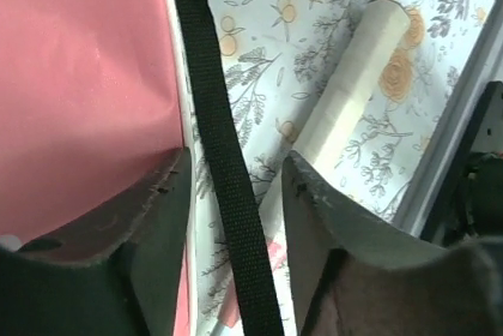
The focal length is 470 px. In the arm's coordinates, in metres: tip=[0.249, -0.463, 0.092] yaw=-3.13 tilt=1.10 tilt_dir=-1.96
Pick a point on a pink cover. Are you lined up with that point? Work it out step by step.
Pink cover: at (16, 83)
Spot straight below the gripper: (133, 155)
Error right in the image ≈ -0.059 m
Error up in the image ≈ 0.023 m
Image right, in the arm's axes = (cos(yaw), sin(yaw)) = (cos(-3.13), sin(-3.13)) = (-1.000, -0.012)
Image up, in the arm's axes = (-sin(yaw), cos(yaw)) = (0.012, -1.000)
Move = error right * image right + error up * image up = -0.059 * (-1.000, -0.012) + 0.023 * (0.012, -1.000) = (0.059, -0.022) m
Target = tip + move = (0.249, -0.463) + (0.059, -0.022) = (0.308, -0.485) m
Length of the move = sqrt(0.059^2 + (-0.022)^2) = 0.063 m
Lined up (within 0.02 m)? 0.063 >= 0.02, so no
